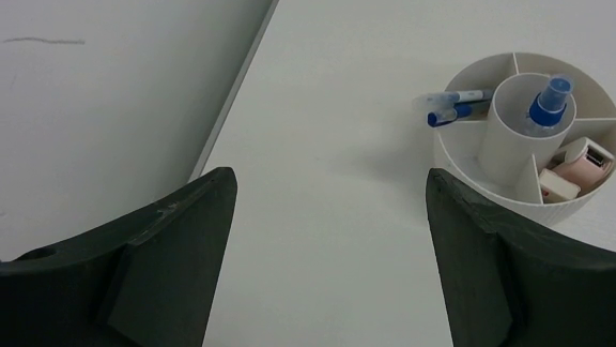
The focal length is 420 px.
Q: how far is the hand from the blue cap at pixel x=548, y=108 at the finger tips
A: ~8.5 in
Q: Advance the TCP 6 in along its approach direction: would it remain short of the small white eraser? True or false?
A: false
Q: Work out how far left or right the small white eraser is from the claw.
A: right 6.7 in
